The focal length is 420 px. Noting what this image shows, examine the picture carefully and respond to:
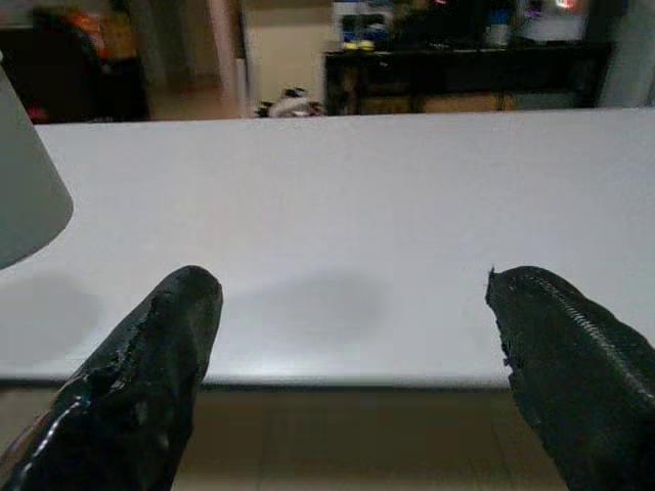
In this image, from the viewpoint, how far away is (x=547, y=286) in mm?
82

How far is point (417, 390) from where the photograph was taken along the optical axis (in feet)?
0.838

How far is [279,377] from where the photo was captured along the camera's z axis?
0.257m

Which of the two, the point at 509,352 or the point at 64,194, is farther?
the point at 64,194

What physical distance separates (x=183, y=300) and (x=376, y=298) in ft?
0.818

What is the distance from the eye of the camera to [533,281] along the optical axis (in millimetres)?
85

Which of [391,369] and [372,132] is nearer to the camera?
[391,369]

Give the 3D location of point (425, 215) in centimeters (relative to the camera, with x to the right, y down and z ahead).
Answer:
(10.3, -2.7, 43.6)

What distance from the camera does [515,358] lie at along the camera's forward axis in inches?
3.56

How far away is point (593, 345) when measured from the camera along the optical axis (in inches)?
2.69

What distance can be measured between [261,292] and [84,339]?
0.131m

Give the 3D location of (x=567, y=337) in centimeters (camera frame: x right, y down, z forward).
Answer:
(4.3, 1.7, 7.4)

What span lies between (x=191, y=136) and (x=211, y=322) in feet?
2.549

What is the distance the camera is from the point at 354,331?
0.290 metres

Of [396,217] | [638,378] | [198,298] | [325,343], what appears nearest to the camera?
[638,378]

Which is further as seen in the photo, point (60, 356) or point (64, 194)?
point (60, 356)

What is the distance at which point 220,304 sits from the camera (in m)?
0.105

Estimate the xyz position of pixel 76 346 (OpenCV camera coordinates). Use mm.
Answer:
(-176, 74, 291)

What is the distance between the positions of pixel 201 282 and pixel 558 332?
72mm

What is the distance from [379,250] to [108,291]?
0.774 feet

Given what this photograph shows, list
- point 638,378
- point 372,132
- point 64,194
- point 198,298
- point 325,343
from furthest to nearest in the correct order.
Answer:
point 372,132
point 325,343
point 64,194
point 198,298
point 638,378

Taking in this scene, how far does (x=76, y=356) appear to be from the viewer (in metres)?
0.283

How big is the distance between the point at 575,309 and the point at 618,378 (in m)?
0.015
